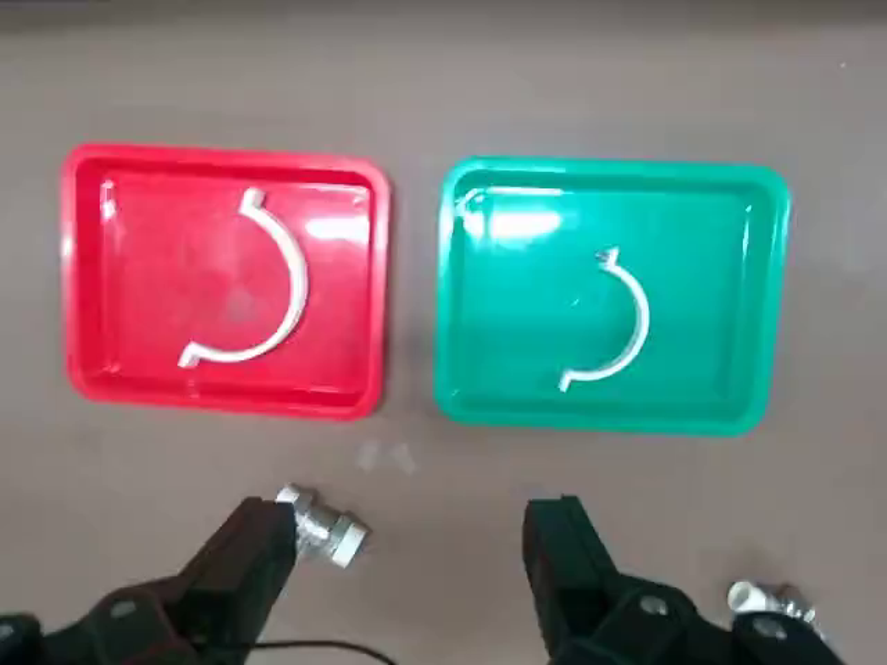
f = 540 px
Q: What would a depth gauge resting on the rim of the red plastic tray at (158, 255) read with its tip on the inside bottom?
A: 2.1cm
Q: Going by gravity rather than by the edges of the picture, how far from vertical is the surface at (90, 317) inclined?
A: 34°
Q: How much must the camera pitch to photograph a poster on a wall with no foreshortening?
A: 83°
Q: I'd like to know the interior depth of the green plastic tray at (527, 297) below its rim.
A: 2.2cm
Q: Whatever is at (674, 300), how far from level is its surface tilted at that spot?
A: 0°
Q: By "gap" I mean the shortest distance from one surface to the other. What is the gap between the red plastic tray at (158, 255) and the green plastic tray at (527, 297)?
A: 5.0cm
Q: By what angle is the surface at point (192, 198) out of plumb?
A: 90°
